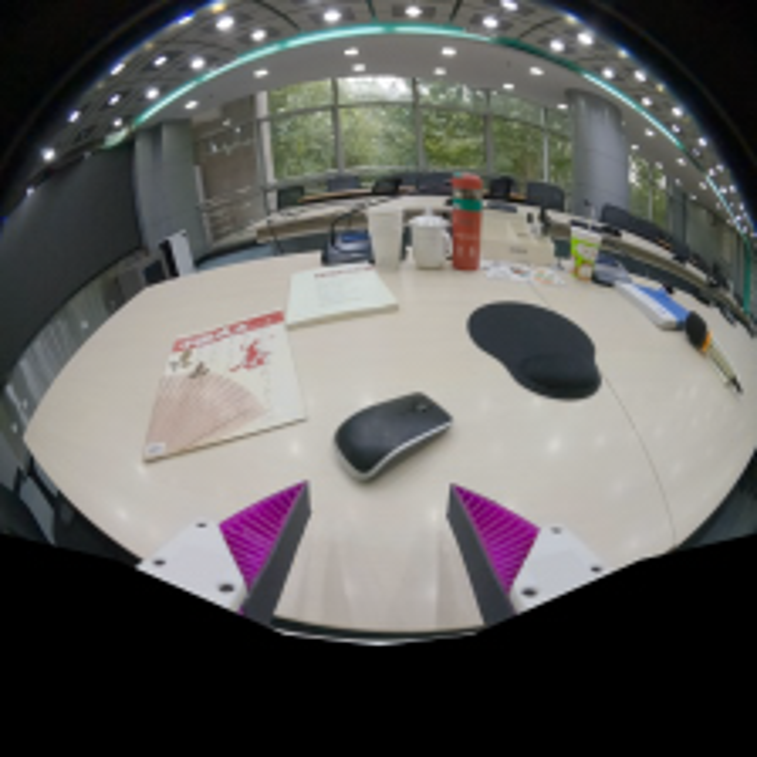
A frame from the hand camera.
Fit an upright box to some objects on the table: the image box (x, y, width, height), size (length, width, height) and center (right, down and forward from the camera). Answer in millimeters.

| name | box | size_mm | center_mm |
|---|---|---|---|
| black computer mouse | [335, 392, 118, 88] | [103, 55, 26] | [14, 50, 260] |

